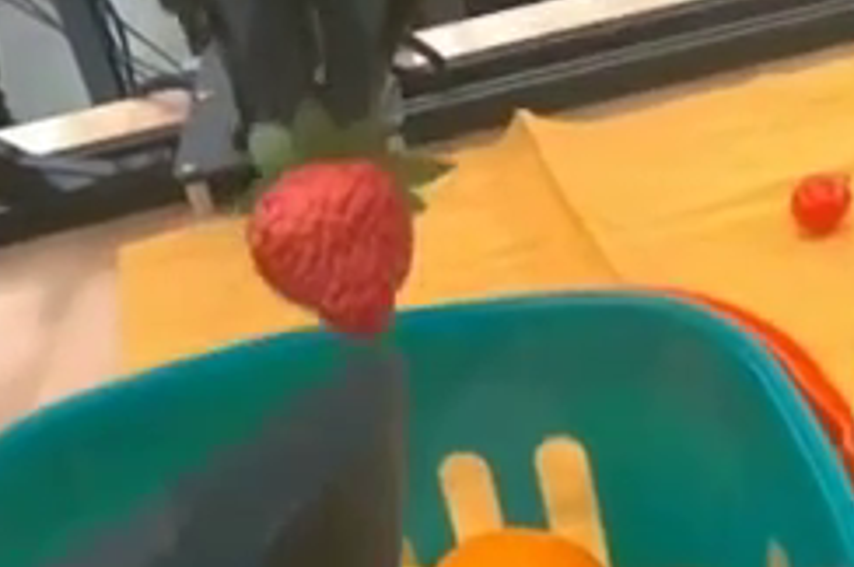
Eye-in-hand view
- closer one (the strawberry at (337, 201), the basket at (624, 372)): The strawberry.
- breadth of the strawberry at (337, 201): 3.1 cm.
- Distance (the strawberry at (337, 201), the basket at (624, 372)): 10.7 cm.
